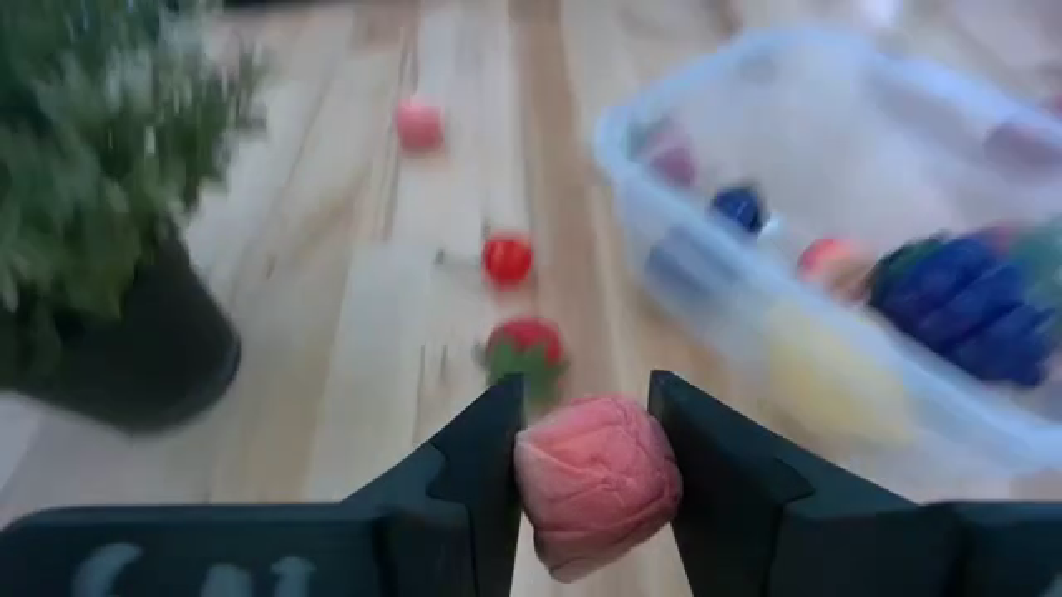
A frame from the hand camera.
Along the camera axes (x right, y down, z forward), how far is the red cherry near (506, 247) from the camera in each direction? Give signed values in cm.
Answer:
(-1.4, -2.7, 25.6)
